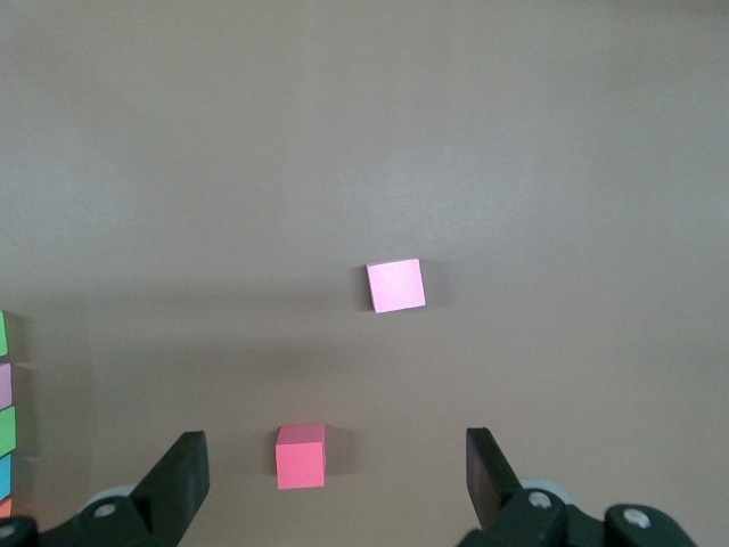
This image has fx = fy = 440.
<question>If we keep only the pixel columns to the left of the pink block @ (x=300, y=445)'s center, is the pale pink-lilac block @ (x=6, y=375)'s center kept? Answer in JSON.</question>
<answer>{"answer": "yes"}</answer>
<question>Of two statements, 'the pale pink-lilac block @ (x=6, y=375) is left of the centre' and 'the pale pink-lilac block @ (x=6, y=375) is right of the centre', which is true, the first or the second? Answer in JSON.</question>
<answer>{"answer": "the first"}</answer>
